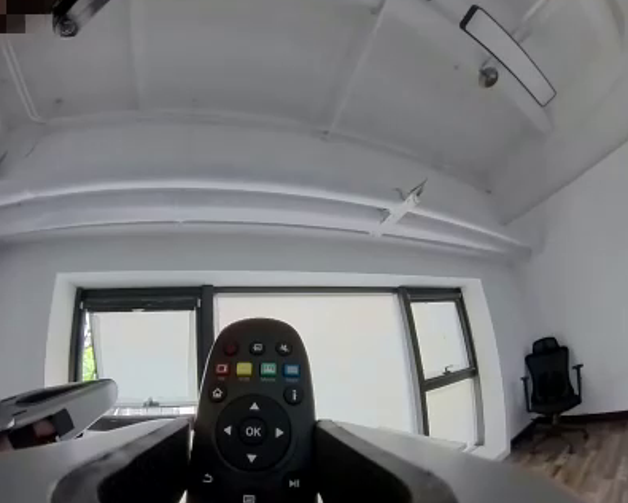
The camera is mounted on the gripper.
### The spot at pixel (453, 188) — depth? No need to be exact.
9 ft

### Where in the image can you see the remote control? It may not be in the frame, in which case answer null.
(247, 471)

### At what distance from the camera does the spot at pixel (248, 99) appear? No need to be exact.
6 ft

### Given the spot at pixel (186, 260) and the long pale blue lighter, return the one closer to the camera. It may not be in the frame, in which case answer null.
null

